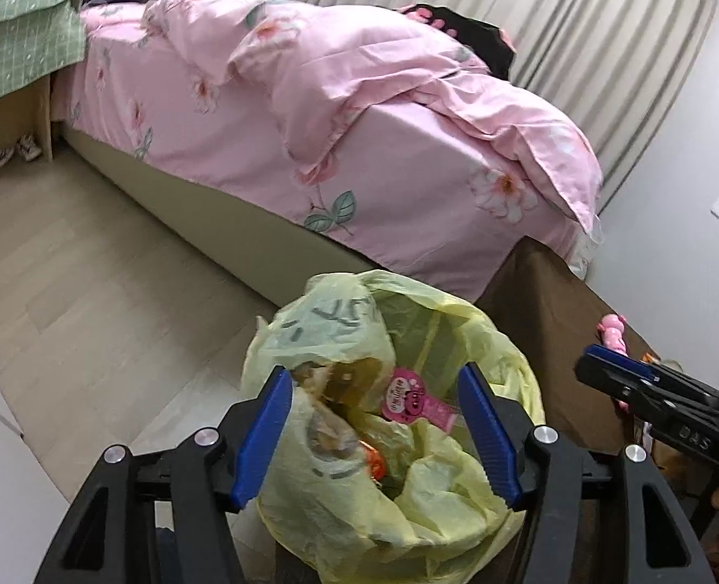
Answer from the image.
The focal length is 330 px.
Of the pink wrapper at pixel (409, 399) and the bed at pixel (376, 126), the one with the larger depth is the bed.
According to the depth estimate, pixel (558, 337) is 12 inches from the camera.
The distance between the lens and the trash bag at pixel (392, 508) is 6 inches.
